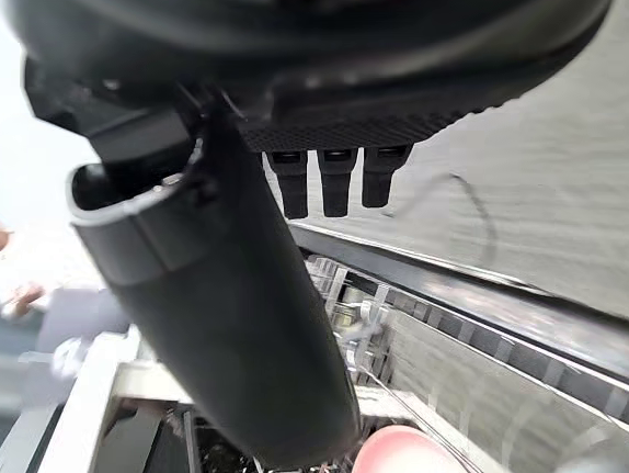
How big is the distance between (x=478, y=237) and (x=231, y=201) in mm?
890

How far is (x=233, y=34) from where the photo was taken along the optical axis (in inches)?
1.67

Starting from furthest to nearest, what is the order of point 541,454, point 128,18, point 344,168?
point 541,454 > point 344,168 > point 128,18

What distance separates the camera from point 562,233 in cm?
68.0

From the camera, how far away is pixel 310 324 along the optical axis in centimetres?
6.9

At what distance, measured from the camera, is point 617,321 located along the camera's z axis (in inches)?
7.37

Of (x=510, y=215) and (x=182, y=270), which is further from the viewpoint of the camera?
(x=510, y=215)

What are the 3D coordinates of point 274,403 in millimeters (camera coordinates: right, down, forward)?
(-8, 35, 69)

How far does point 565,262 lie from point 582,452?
0.565 metres

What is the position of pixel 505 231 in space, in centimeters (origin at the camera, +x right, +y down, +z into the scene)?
(45.2, -1.2, 77.9)

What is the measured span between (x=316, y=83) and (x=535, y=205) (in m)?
0.851

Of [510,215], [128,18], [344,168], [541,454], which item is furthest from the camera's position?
[510,215]

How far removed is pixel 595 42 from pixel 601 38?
1.1cm

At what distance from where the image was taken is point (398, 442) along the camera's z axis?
364 millimetres

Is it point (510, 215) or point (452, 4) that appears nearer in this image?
point (452, 4)

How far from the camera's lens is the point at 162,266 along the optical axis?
5.1 cm

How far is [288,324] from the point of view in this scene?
0.210ft

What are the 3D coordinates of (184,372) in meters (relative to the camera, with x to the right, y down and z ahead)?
(-0.024, 0.026, 0.062)

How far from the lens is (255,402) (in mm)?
67

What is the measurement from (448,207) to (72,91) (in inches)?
38.86

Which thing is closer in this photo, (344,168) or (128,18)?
(128,18)

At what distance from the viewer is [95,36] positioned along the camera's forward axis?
41 millimetres
